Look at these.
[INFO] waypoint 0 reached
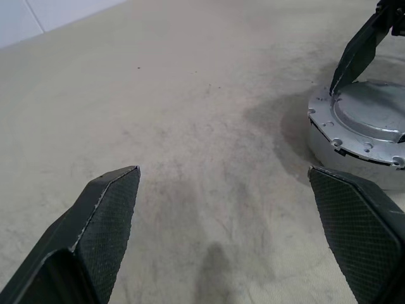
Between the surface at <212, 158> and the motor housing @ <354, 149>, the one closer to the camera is the motor housing @ <354, 149>.
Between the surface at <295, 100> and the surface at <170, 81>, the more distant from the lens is the surface at <170, 81>.
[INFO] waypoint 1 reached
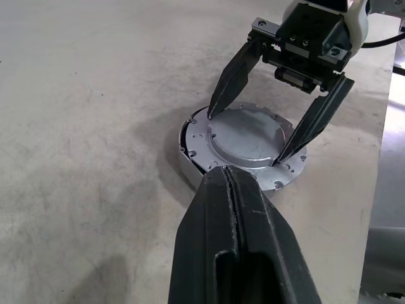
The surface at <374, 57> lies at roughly 0.368 metres from the camera.
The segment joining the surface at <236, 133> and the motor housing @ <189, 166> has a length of 0.042 metres.
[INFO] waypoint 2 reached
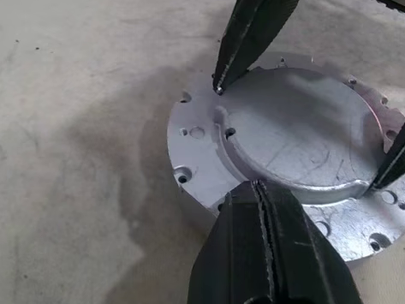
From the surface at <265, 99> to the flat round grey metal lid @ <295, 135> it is 0.019 metres.
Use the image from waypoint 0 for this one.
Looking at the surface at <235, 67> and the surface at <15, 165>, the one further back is the surface at <235, 67>.
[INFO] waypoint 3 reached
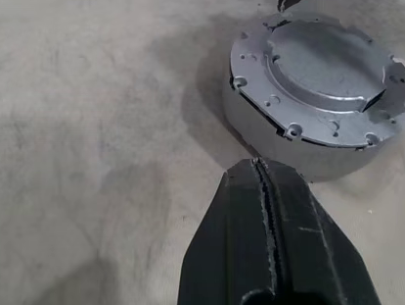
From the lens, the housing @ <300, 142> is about 0.161 metres away.
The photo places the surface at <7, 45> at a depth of 0.215 metres.
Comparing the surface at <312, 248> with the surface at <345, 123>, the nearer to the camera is the surface at <312, 248>.
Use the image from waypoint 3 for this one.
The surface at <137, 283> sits 0.148 metres from the camera.
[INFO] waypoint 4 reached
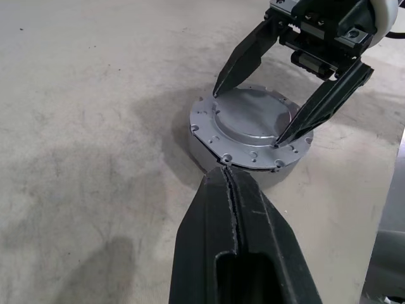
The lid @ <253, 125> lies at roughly 0.172 metres from the camera.
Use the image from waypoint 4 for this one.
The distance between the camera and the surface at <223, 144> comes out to 0.167 metres.
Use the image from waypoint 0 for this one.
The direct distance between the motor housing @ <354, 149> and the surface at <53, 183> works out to 0.237 metres.
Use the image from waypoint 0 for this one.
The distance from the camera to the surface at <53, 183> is 0.220 metres.
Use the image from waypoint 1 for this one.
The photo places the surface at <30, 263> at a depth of 0.144 metres.
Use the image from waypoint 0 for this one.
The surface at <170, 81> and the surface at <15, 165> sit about 0.190 metres from each other.
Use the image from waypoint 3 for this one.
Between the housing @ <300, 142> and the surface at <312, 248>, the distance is 0.103 metres.
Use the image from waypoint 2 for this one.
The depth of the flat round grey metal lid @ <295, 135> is 0.113 metres.
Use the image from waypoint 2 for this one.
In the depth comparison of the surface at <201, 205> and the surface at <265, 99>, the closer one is the surface at <201, 205>.
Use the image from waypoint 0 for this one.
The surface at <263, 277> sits 0.139 metres from the camera.
